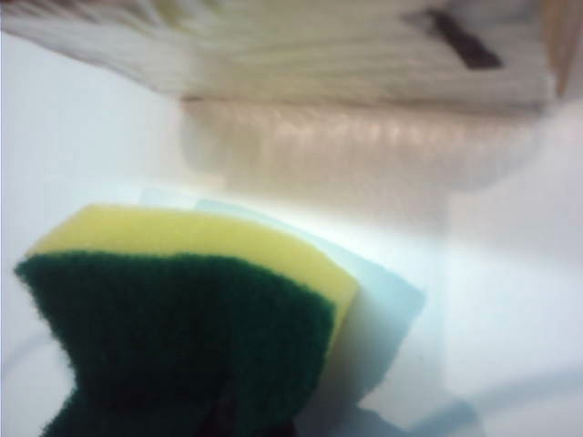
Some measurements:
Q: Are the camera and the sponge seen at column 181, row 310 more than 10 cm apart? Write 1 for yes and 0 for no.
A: 0
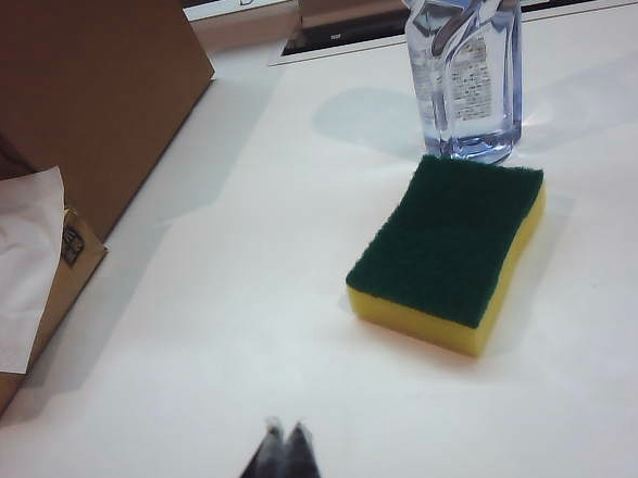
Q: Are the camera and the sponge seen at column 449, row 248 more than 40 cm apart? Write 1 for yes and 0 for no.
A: 0
